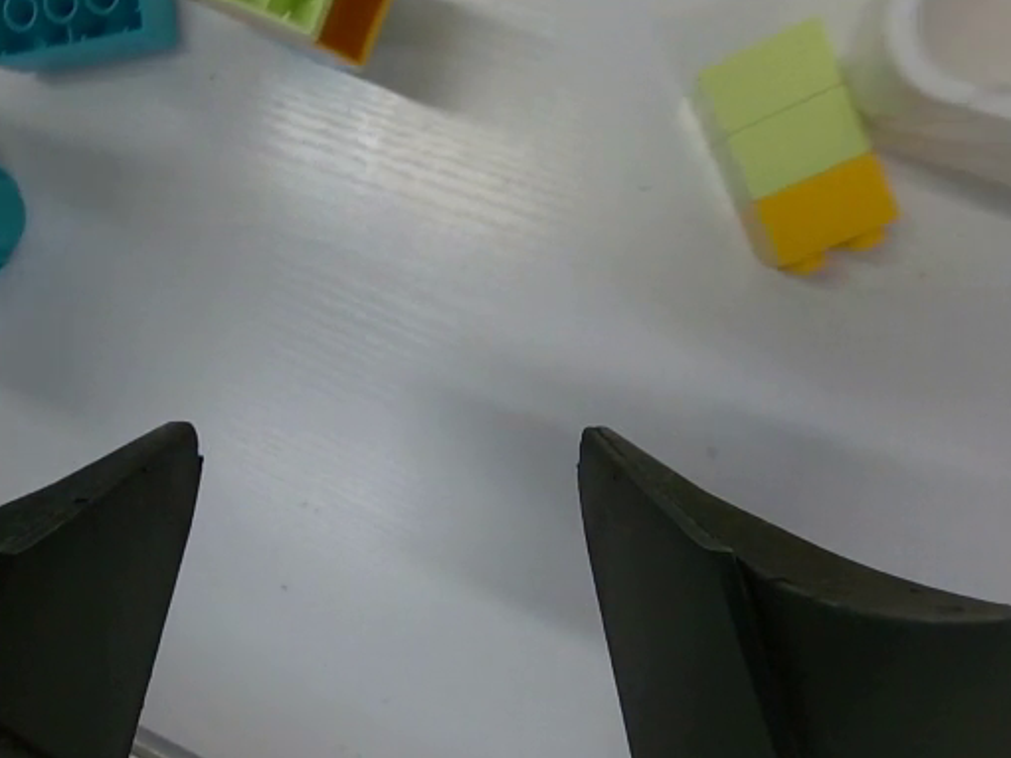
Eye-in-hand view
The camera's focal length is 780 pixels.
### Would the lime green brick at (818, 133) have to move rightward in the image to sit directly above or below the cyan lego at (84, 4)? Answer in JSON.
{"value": "no"}

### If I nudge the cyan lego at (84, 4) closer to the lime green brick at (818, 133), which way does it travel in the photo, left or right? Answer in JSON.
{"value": "right"}

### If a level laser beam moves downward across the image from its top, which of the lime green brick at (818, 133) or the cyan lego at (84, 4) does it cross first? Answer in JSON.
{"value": "the cyan lego"}

